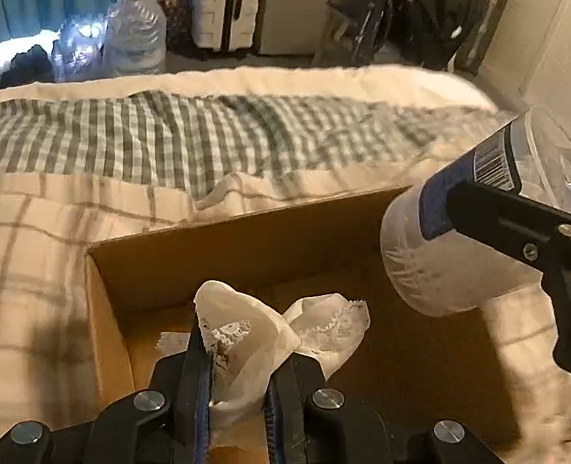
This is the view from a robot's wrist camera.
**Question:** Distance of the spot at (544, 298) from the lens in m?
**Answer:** 0.358 meters

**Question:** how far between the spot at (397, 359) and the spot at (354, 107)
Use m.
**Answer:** 0.284 meters

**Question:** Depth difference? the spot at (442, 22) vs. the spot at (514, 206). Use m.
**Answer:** 1.058 meters

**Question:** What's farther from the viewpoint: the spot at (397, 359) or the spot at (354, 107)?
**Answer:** the spot at (354, 107)

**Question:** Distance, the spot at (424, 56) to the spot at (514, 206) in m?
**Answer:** 1.394 meters

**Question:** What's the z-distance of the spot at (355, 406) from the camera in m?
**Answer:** 0.076 meters

